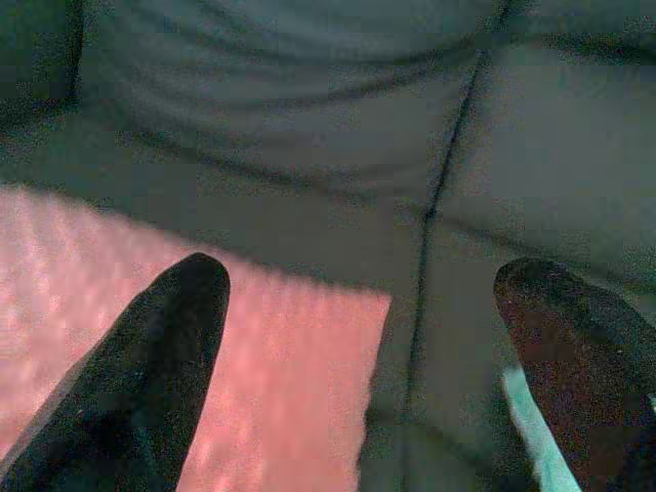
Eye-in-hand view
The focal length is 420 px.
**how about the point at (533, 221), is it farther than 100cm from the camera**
no

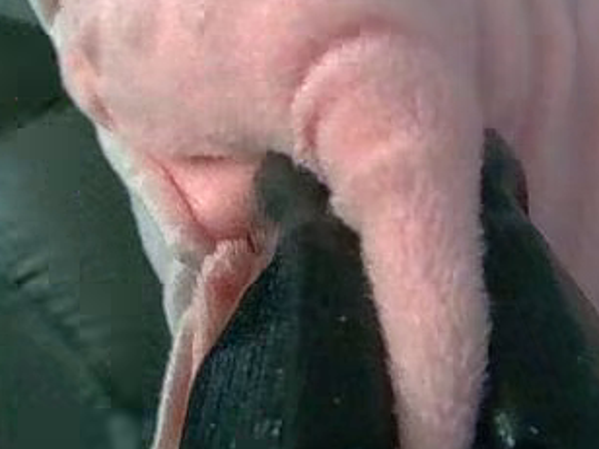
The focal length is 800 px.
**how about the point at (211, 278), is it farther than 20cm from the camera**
no

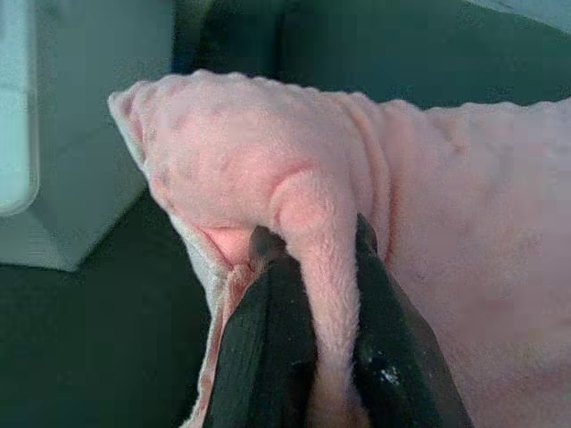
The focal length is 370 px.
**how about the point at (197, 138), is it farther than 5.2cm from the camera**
yes

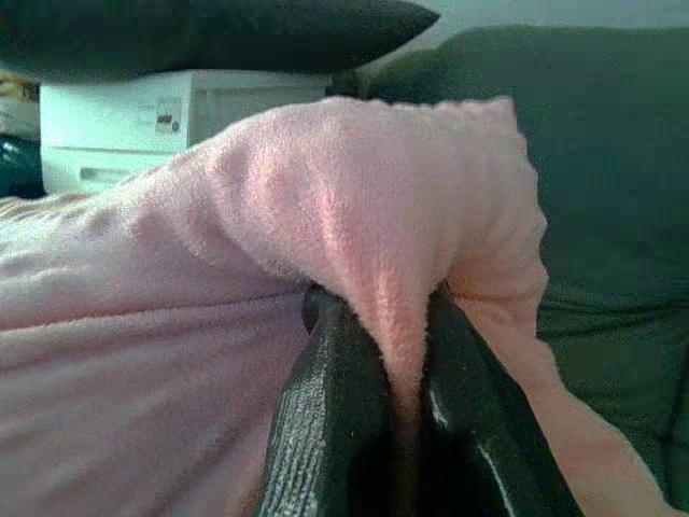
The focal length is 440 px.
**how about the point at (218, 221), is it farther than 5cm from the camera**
yes

